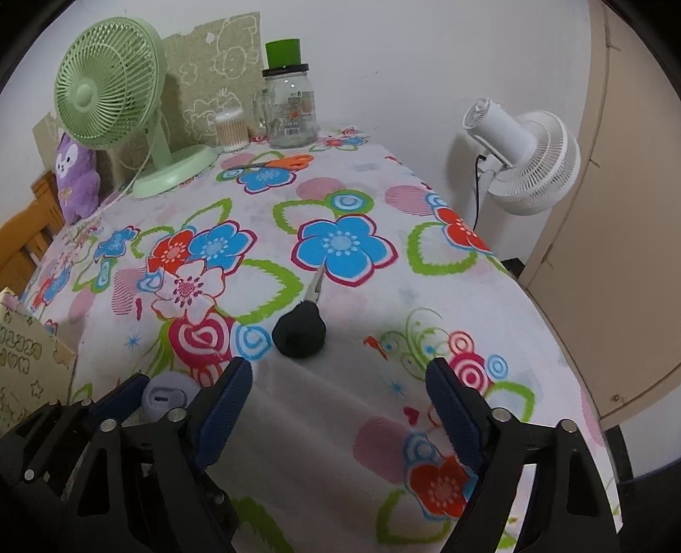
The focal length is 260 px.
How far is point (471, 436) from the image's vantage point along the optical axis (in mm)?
66

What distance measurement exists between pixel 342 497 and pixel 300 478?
2.2 cm

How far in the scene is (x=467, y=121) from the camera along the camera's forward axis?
425 millimetres

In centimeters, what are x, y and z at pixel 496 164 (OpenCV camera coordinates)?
(34.9, -28.1, 45.3)

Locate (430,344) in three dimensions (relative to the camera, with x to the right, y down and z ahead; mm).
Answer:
(55, 31, 146)

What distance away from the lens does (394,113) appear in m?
0.481

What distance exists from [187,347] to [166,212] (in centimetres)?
21.8

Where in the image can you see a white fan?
(524,162)

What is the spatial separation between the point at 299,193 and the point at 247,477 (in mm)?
255

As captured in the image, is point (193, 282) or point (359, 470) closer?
point (359, 470)

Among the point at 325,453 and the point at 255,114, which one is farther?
the point at 255,114

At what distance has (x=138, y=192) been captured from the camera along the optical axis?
12.55 inches

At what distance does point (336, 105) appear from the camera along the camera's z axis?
0.444 meters

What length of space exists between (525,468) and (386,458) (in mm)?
82

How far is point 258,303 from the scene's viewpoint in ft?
0.561

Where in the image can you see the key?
[300, 328]

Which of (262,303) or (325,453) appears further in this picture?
(262,303)

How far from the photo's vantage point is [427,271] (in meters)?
0.184

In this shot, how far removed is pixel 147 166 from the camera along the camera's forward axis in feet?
1.171
